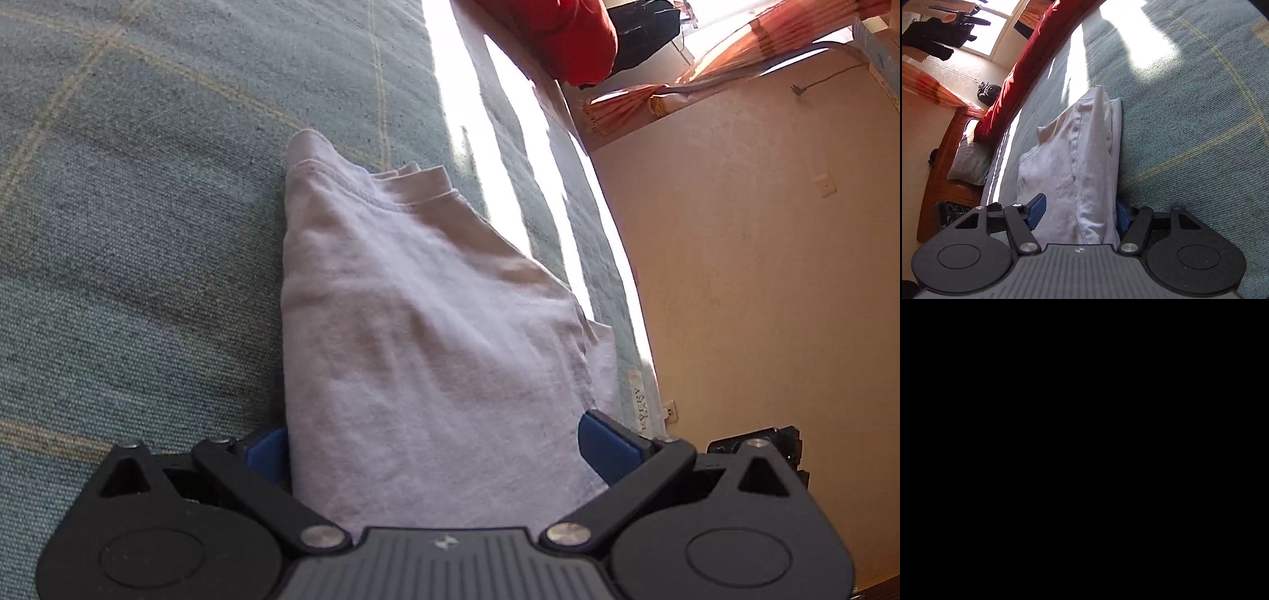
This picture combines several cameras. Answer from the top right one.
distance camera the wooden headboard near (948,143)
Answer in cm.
Roughly 131.6 centimetres from the viewpoint.
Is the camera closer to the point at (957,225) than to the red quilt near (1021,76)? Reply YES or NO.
YES
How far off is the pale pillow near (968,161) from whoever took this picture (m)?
Somewhere near 1.248 metres.
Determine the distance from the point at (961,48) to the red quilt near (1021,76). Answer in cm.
My estimate is 241.9 centimetres.
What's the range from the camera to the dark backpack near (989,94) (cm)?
178.0 centimetres from the camera.
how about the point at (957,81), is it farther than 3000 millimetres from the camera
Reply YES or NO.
NO
